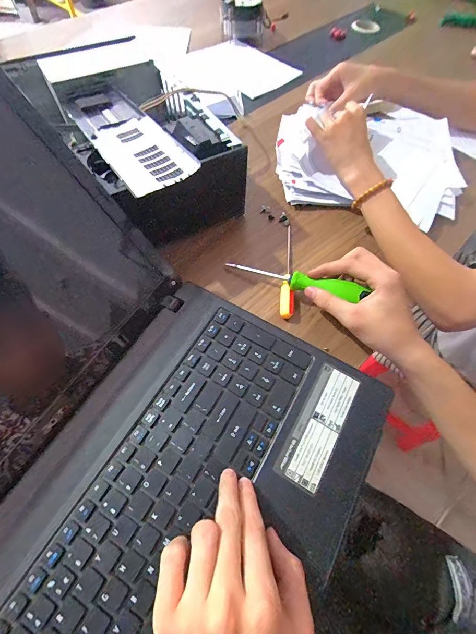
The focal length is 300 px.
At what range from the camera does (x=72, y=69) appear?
2.330ft

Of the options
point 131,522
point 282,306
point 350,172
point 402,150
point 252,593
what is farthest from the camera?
point 402,150

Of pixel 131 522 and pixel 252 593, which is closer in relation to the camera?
pixel 252 593

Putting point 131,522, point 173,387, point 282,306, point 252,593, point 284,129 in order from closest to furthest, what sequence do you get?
point 252,593, point 131,522, point 173,387, point 282,306, point 284,129

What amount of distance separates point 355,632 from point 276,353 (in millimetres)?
357

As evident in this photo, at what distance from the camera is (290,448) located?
271mm

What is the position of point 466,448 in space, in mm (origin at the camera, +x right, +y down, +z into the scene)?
(244, 140, 323)

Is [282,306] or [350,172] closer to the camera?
[282,306]

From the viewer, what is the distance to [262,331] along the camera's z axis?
325 mm

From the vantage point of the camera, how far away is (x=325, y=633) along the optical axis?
0.366m

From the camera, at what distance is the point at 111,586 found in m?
0.222

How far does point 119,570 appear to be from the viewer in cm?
22.6

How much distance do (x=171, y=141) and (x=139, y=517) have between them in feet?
1.241

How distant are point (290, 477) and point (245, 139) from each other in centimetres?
53.4

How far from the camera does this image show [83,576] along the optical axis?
0.224 meters

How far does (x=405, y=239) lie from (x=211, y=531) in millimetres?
356

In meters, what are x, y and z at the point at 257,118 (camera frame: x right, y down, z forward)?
(0.035, -0.367, 0.558)

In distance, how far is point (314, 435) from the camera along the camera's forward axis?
27.7cm

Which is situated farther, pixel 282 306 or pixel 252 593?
pixel 282 306

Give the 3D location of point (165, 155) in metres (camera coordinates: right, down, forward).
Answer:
(-0.079, -0.177, 0.332)

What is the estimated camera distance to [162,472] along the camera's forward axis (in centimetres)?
25.9

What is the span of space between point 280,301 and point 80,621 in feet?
1.043

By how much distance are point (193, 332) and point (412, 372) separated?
23.1cm
